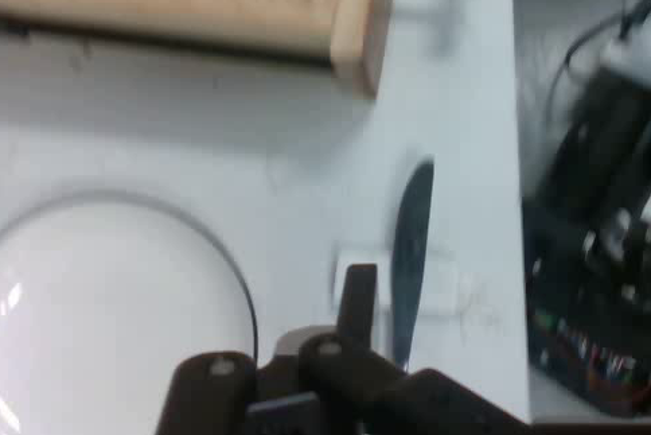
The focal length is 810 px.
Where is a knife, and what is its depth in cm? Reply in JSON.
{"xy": [412, 222], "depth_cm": 47.3}
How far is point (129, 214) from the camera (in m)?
0.489
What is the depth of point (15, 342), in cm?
47.6
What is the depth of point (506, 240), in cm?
48.2
